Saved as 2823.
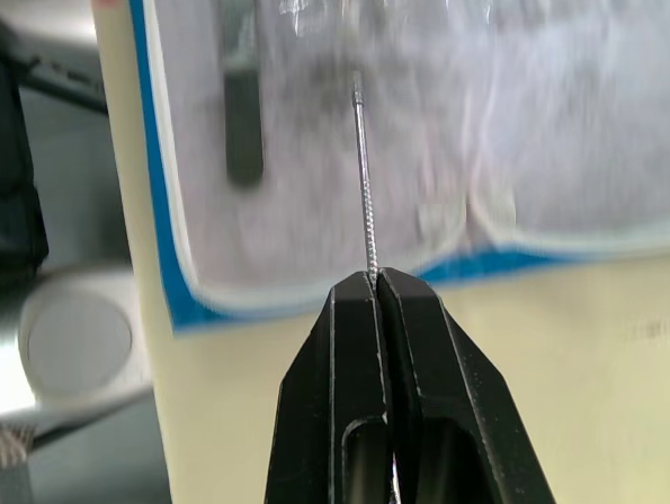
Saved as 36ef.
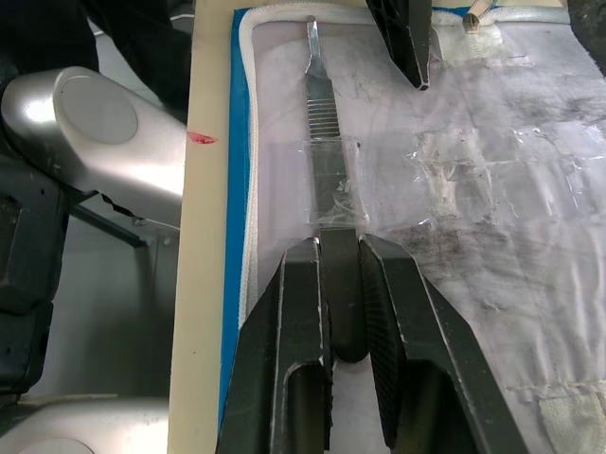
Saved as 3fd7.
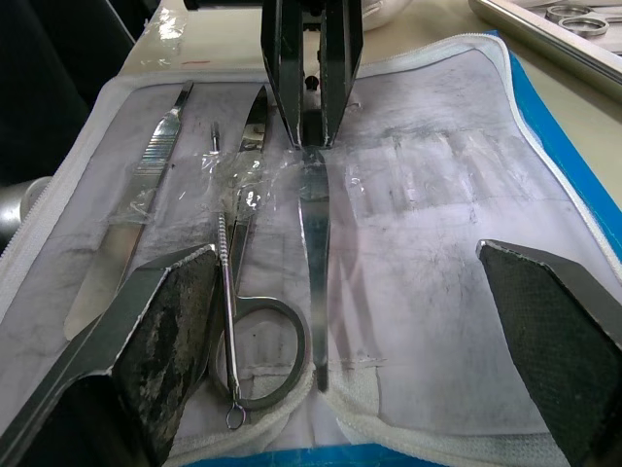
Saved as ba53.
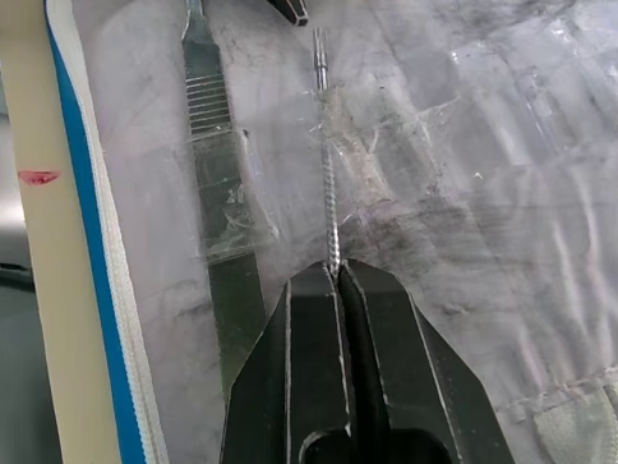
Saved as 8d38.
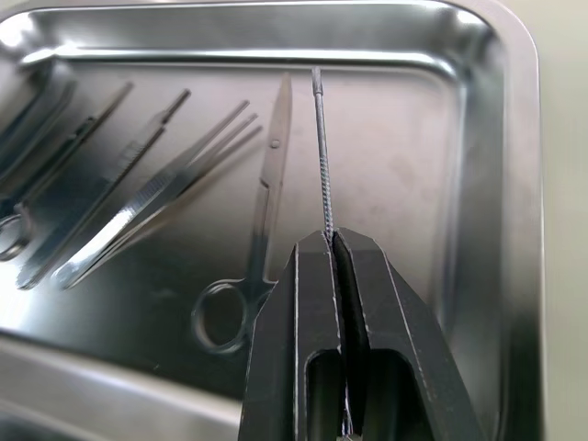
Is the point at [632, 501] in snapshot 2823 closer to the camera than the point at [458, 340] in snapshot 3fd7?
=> nope
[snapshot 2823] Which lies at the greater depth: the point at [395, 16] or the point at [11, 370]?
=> the point at [11, 370]
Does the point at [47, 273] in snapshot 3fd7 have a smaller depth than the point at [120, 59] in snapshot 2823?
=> yep
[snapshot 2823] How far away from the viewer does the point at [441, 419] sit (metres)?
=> 0.057 m
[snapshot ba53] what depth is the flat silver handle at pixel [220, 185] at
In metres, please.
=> 0.112 m
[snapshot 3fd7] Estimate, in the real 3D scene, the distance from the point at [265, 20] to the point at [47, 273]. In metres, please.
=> 0.110 m
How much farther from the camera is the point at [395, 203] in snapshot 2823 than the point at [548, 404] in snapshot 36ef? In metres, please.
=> 0.050 m
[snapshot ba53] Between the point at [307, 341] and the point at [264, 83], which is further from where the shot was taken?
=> the point at [264, 83]
